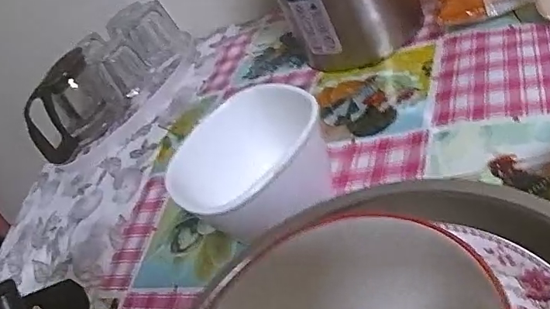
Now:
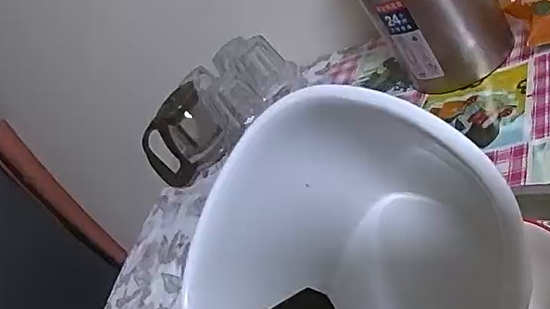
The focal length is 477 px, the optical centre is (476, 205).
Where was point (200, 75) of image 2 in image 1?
[91, 41]
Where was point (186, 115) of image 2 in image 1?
[70, 83]
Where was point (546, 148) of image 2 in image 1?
[449, 137]
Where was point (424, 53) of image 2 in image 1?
[323, 24]
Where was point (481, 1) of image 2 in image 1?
out of view
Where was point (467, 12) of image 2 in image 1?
out of view
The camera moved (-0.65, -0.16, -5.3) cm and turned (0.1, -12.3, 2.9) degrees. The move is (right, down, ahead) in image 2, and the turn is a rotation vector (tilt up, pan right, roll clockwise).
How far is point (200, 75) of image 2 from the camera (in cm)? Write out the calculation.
Match in image 1: (91, 41)
Lens distortion: too large to triangulate
Depth by eye ≈ 64.1 cm
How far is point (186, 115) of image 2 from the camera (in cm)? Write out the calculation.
Match in image 1: (70, 83)
Lens distortion: too large to triangulate
Depth by eye ≈ 58.4 cm
